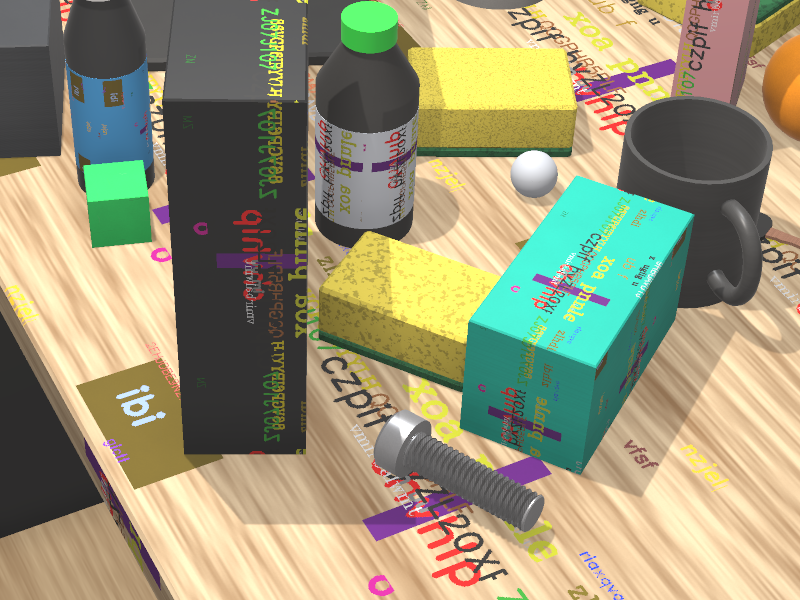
The sponge at (x=403, y=307) lies at roughly 36.4 inches from the camera.
The depth at the block at (x=117, y=203) is 39.0 inches.
The spot at (x=602, y=61) sits 45.9 inches from the camera.
